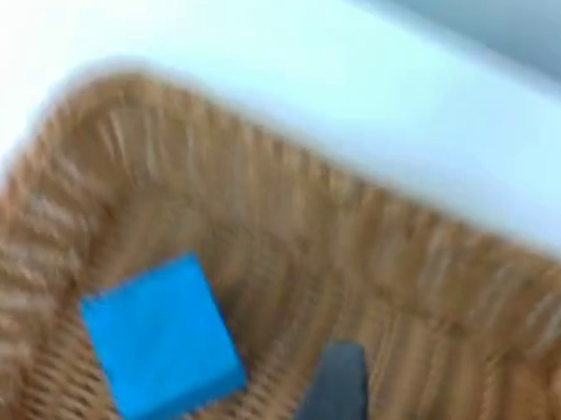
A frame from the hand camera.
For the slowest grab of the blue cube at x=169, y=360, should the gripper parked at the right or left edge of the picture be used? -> right
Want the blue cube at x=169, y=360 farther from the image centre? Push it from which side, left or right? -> right
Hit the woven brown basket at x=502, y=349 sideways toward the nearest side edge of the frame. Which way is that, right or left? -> right
